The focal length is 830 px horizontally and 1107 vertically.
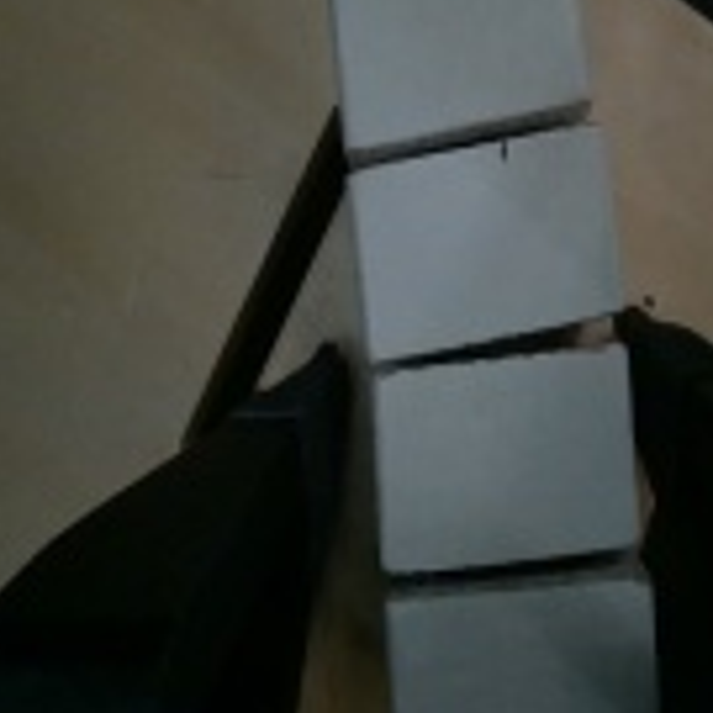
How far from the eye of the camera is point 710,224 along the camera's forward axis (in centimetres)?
13.9

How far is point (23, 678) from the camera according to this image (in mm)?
77

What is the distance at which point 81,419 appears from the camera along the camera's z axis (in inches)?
5.83

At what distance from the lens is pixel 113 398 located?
0.484ft

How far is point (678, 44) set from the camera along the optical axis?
0.14 metres
